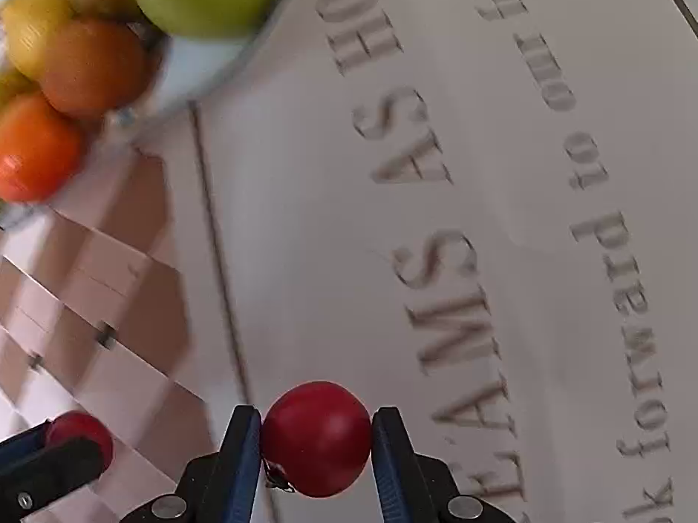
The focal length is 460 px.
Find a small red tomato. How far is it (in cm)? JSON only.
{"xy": [315, 440], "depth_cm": 10.4}
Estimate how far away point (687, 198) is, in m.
0.115
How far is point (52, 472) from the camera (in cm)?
14.2
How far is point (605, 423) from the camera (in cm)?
12.7
